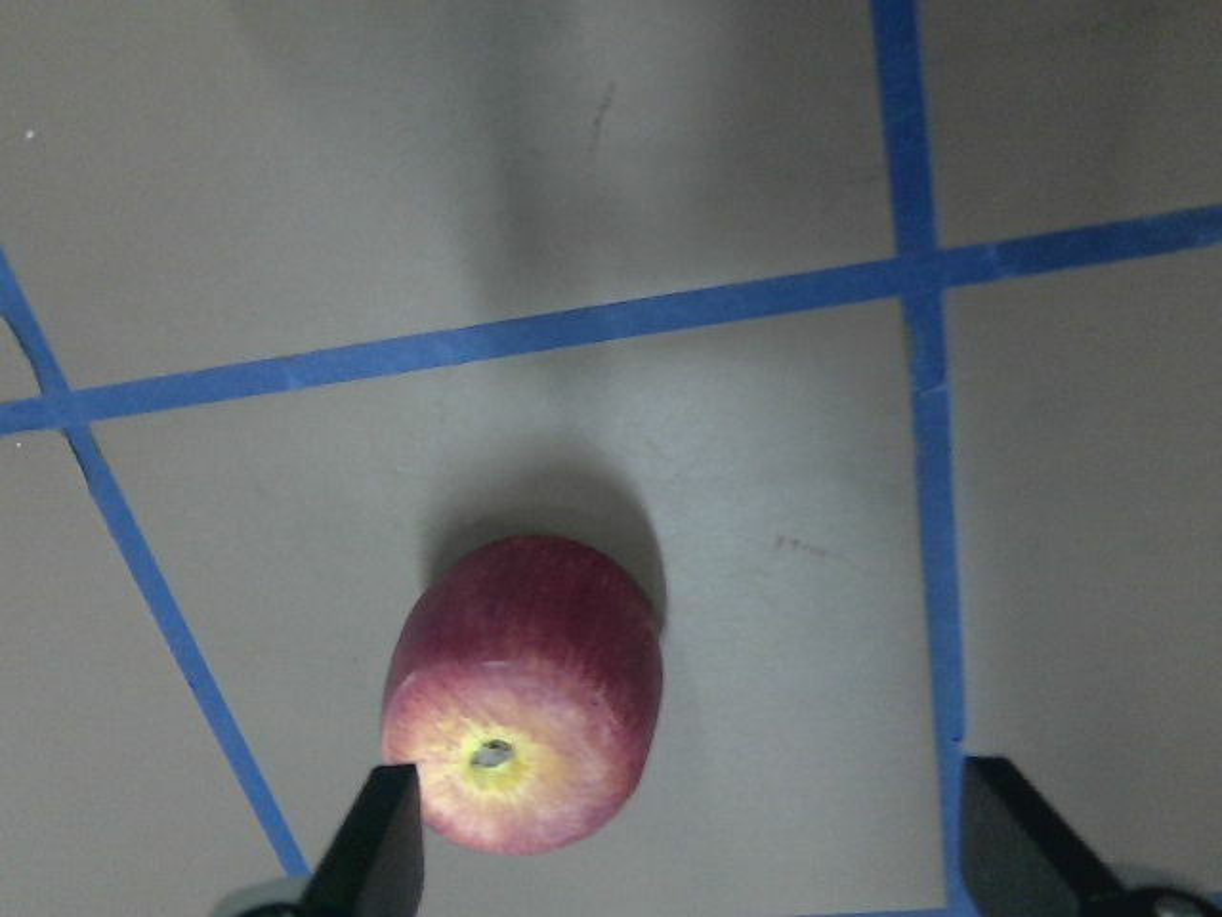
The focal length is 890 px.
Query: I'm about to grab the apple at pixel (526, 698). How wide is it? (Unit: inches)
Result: 2.7 in or so.
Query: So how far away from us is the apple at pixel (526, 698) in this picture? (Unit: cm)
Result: Estimated at 20.7 cm.
